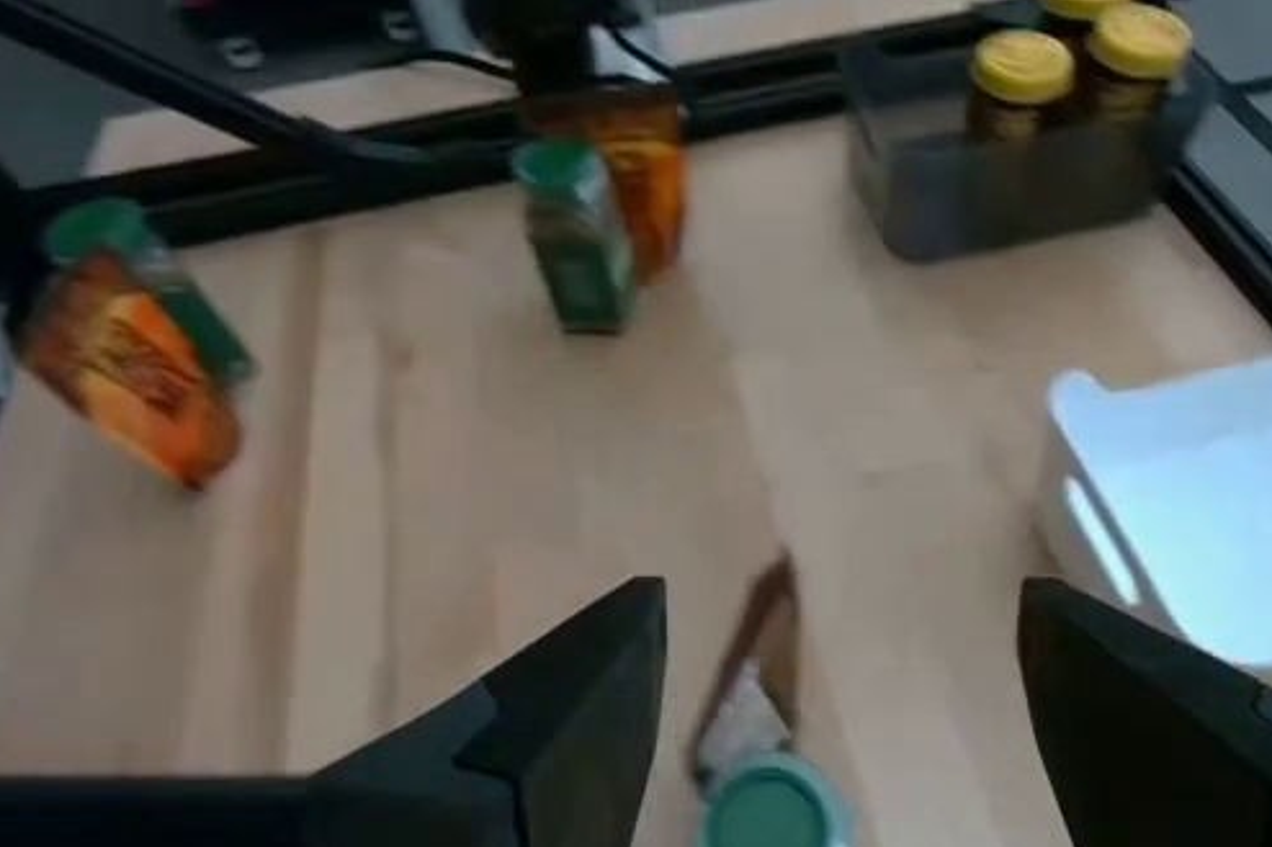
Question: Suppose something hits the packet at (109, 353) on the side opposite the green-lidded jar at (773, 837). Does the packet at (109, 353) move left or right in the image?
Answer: right

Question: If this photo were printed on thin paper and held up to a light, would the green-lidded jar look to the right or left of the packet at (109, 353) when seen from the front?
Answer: right

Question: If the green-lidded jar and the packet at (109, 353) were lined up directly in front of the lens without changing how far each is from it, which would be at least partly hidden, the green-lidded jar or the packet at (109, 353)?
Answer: the packet

